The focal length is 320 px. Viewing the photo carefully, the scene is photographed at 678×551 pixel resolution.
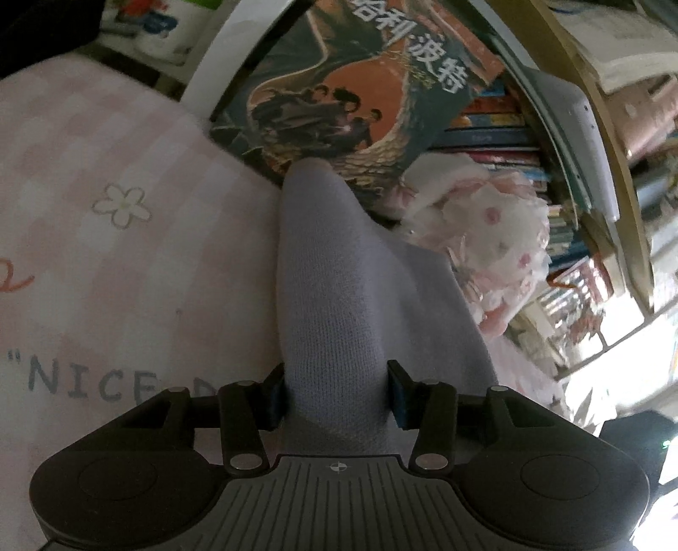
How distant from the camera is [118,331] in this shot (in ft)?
0.399

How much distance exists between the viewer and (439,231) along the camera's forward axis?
30.4 cm

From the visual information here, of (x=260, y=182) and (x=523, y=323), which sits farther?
(x=523, y=323)

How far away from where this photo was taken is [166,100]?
0.759ft

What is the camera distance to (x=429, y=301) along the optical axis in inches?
8.48

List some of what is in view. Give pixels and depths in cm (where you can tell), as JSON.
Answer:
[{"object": "lilac knitted garment", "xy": [331, 296], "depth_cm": 13.2}, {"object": "pink bedsheet", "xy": [106, 263], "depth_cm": 13.2}, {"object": "bookshelf", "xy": [619, 156]}, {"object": "large upright book", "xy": [360, 85], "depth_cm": 22.2}]

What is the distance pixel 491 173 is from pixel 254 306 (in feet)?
0.879

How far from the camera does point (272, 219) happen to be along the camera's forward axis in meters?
0.244

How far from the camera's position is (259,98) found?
229 millimetres

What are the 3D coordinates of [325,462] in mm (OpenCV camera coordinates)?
(-3, 37, 61)

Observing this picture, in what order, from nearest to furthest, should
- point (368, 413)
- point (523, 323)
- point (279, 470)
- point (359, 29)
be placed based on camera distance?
point (279, 470), point (368, 413), point (359, 29), point (523, 323)

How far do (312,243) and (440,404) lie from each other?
0.321 feet

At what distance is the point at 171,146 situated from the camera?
8.18 inches

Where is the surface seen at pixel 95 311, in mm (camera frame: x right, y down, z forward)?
(-116, 9, 117)

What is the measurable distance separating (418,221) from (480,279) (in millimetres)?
91

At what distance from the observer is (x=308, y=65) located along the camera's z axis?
0.706 ft

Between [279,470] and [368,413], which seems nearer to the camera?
[279,470]

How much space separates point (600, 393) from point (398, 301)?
156.0 cm
